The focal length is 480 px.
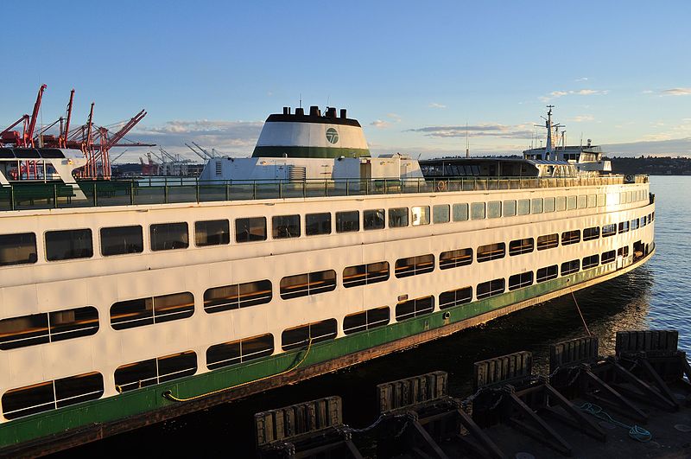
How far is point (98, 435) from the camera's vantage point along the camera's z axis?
49.8 feet

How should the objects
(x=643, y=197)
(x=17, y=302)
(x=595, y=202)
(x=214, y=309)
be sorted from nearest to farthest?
(x=17, y=302) < (x=214, y=309) < (x=595, y=202) < (x=643, y=197)

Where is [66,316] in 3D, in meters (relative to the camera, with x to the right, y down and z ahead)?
(-8.40, 2.62, 14.47)

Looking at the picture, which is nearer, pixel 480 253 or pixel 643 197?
pixel 480 253

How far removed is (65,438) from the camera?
14609 millimetres

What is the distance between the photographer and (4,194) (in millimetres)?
13898

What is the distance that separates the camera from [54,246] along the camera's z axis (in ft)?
47.3

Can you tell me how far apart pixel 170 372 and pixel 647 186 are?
138 ft

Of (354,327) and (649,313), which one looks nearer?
(354,327)

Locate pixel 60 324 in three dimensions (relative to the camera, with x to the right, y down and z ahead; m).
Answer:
(-8.53, 2.84, 14.38)

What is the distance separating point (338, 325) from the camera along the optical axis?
67.2ft

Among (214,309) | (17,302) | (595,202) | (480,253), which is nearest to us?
(17,302)

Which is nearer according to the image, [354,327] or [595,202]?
[354,327]

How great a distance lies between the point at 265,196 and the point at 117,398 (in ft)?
28.4

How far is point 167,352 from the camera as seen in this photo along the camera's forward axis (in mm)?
16141

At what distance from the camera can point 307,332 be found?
773 inches

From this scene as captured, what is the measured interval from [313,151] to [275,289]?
1192 centimetres

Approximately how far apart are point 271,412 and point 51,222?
28.2 ft

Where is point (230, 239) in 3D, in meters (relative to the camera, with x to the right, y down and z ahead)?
(-4.22, 0.38, 17.62)

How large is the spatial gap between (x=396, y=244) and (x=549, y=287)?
1345cm

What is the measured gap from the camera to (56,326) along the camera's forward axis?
14312 mm

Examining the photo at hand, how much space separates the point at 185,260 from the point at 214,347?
3352mm

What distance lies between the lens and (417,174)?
2947 centimetres
